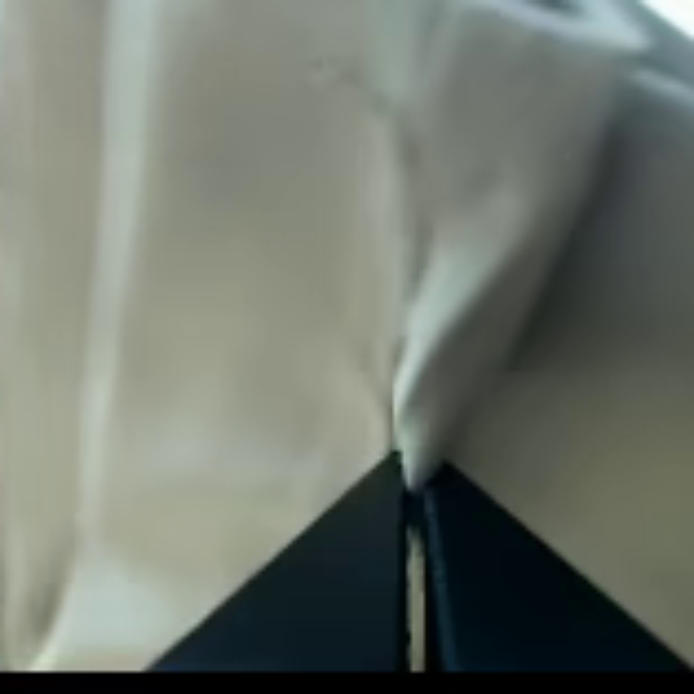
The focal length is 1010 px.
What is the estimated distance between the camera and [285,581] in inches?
4.58

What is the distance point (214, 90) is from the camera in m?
0.19

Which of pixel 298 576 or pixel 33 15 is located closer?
pixel 298 576

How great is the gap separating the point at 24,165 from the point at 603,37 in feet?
0.45

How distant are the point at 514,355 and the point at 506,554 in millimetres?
67

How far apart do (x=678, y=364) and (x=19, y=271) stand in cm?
15.8

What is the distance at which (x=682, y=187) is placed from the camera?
0.16 meters

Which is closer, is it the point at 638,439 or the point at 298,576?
the point at 298,576

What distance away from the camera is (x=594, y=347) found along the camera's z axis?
0.596 feet

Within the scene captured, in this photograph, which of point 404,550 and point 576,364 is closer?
point 404,550

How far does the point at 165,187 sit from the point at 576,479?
0.331 feet

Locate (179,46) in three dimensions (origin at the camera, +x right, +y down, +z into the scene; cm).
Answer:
(-3.2, -5.7, 19.1)

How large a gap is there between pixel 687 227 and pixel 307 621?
9.6 cm

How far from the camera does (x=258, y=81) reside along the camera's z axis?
187 mm

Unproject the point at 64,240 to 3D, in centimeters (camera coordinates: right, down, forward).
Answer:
(-6.7, -2.5, 23.7)

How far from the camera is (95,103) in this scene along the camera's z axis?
0.21m

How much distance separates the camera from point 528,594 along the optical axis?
114 millimetres

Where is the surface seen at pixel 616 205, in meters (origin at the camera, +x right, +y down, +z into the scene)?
(0.044, -0.023, 0.168)

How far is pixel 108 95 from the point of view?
0.685ft

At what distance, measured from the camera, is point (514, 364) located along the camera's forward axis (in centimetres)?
18.7
